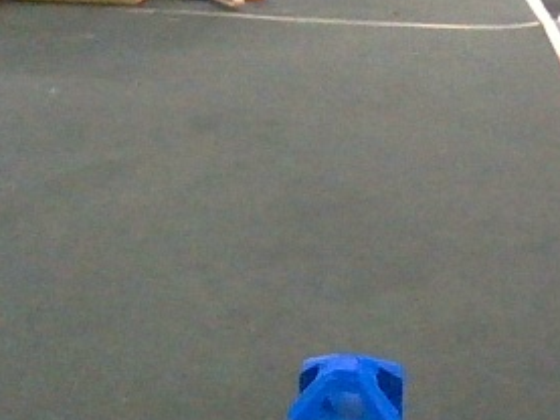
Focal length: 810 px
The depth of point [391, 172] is 0.812 metres.
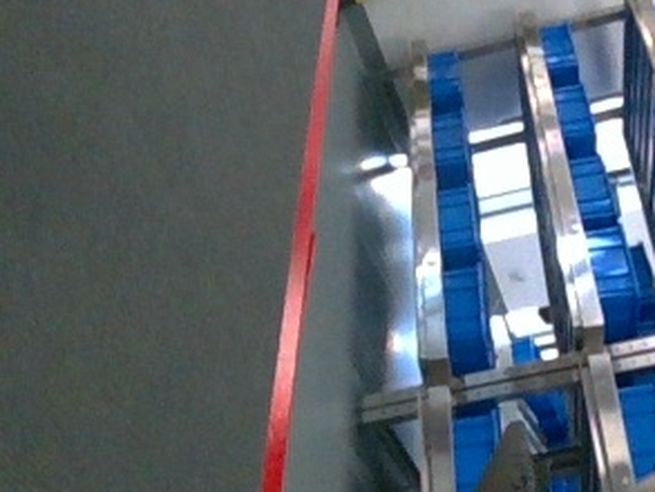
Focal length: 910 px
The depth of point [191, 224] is 0.432 metres.
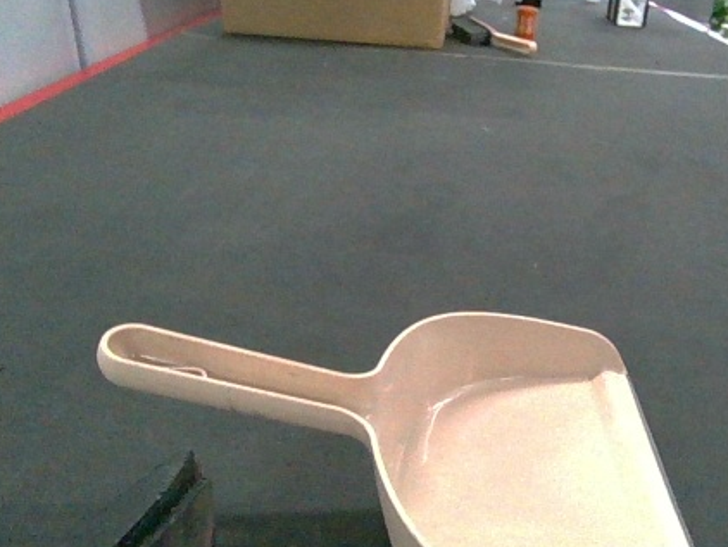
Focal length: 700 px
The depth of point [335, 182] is 0.781 metres.
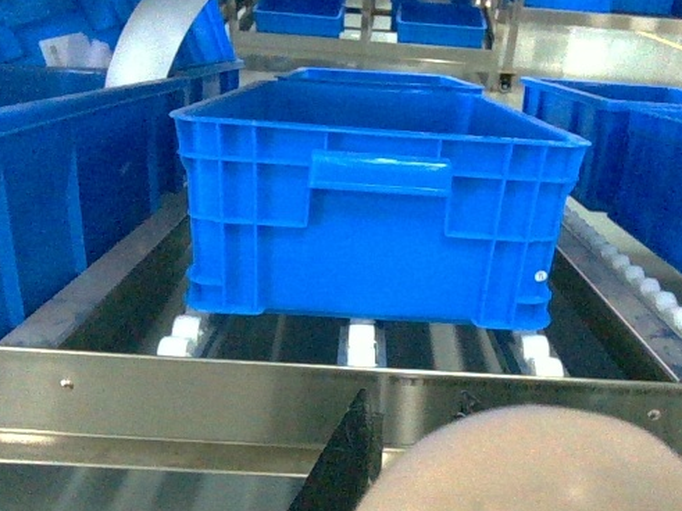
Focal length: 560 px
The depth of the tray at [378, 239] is 0.437 metres.
